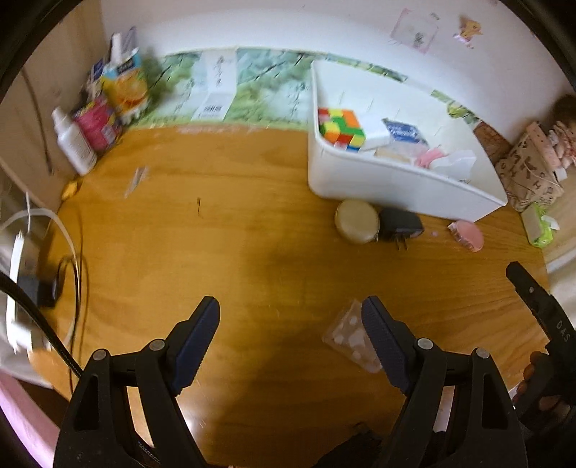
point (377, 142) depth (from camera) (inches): 11.0
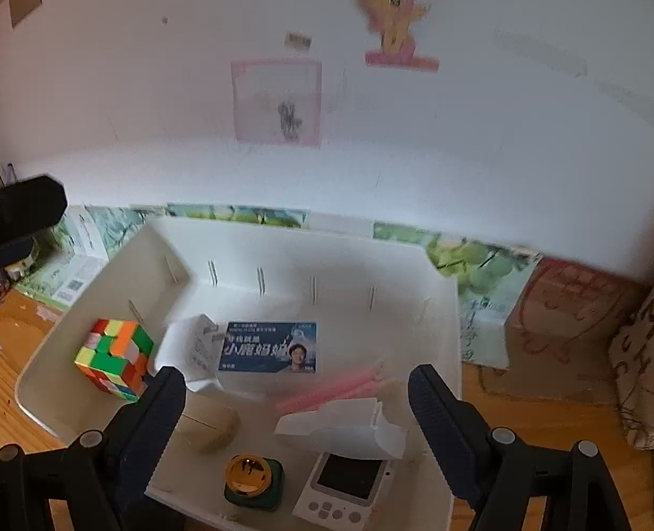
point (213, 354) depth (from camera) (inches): 10.2
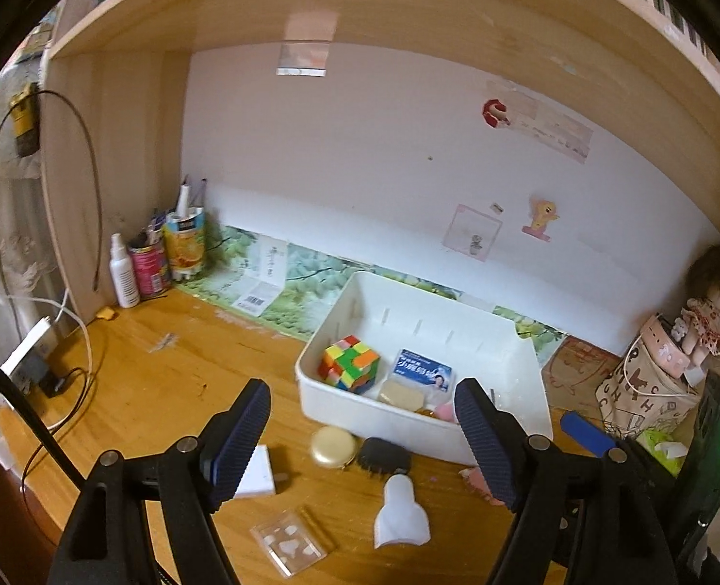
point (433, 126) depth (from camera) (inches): 14.1
